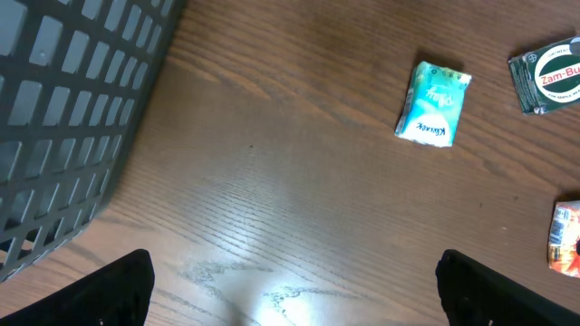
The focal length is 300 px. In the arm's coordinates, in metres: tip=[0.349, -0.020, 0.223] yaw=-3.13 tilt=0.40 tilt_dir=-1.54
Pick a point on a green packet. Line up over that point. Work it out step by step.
Green packet: at (545, 69)
Spot straight below the gripper: (293, 181)
Offset right in the picture ≈ 0.245 m
Offset up in the picture ≈ 0.117 m
Picture right, in the arm's axes = (cos(yaw), sin(yaw)) = (cos(-3.13), sin(-3.13)) = (-1.000, -0.012)
Picture up, in the arm's axes = (-sin(yaw), cos(yaw)) = (0.012, -1.000)
Move = offset right × picture right + offset up × picture up = 0.245 × (-1.000, -0.012) + 0.117 × (0.012, -1.000) = (-0.244, -0.120) m
New position = tip + move = (0.349, -0.020) + (-0.244, -0.120) = (0.105, -0.140) m
Distance to move = √((-0.244)² + (-0.120)²) = 0.272 m
Lined up before moving (within 0.02 m)? 0.272 ≥ 0.02, so no
